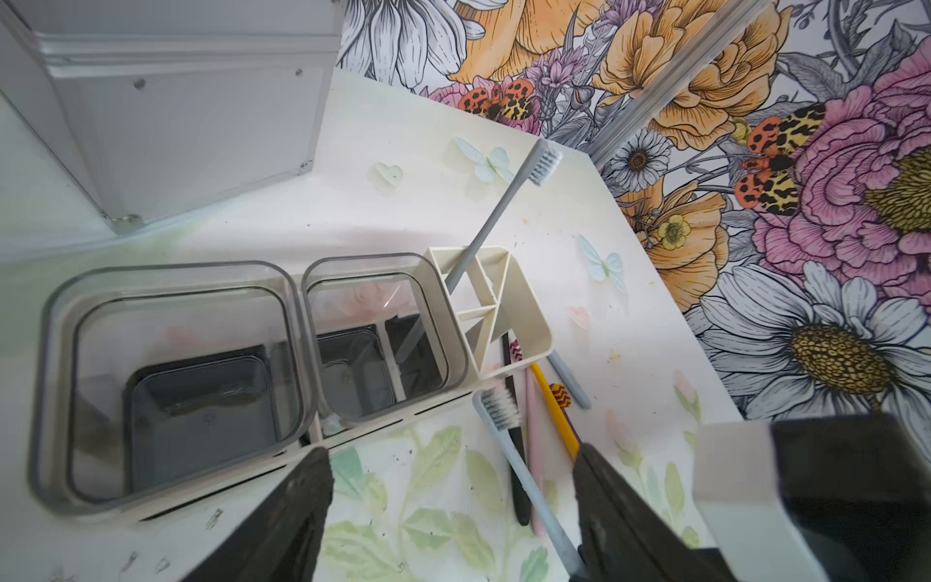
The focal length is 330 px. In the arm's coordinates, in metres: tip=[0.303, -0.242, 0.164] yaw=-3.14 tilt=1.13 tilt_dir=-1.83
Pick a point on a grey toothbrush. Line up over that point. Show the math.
Grey toothbrush: at (490, 222)
Going straight down, the gripper lands at: (336, 494)
Offset right in the picture ~ 0.037 m
Offset up in the picture ~ 0.128 m
Picture right, in the arm's axes = (cos(yaw), sin(yaw)) = (cos(-3.14), sin(-3.14)) = (-1.000, -0.002)
Picture up, in the arm's axes = (-sin(yaw), cos(yaw)) = (0.002, -1.000)
Move = offset right * picture right + offset up * picture up = 0.037 * (-1.000, -0.002) + 0.128 * (0.002, -1.000) = (-0.037, -0.128) m
New position = tip + move = (0.303, -0.242) + (-0.037, -0.128) = (0.266, -0.370) m
Length of the move = sqrt((-0.037)**2 + (-0.128)**2) = 0.133 m
Already lined up (within 0.02 m)? 0.133 >= 0.02, so no
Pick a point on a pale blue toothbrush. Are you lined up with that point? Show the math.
Pale blue toothbrush: at (523, 474)
Going straight down, the gripper lands at: (336, 494)
Offset right in the picture ~ 0.068 m
Offset up in the picture ~ 0.006 m
Picture right, in the arm's axes = (cos(yaw), sin(yaw)) = (cos(-3.14), sin(-3.14)) = (-1.000, -0.002)
Picture up, in the arm's axes = (-sin(yaw), cos(yaw)) = (0.002, -1.000)
Move = offset right * picture right + offset up * picture up = 0.068 * (-1.000, -0.002) + 0.006 * (0.002, -1.000) = (-0.068, -0.006) m
New position = tip + move = (0.303, -0.242) + (-0.068, -0.006) = (0.235, -0.248) m
Length of the move = sqrt((-0.068)**2 + (-0.006)**2) = 0.068 m
Lined up (within 0.02 m)? 0.068 >= 0.02, so no
